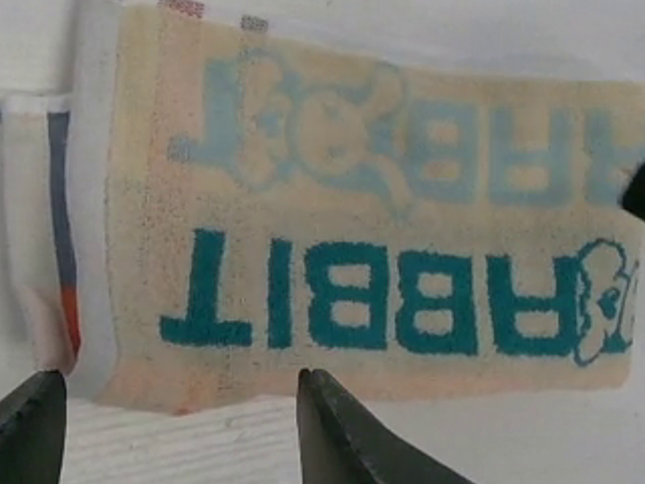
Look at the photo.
The cloth located at 291,196, left or right of the fingertips, and how much? Give it in metres. Answer in JSON. Count right as positive.
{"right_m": 0.033}

Determine the axial distance between the fingertips and the cloth located at 291,196. Give it in metres. Answer in JSON.
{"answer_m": 0.129}

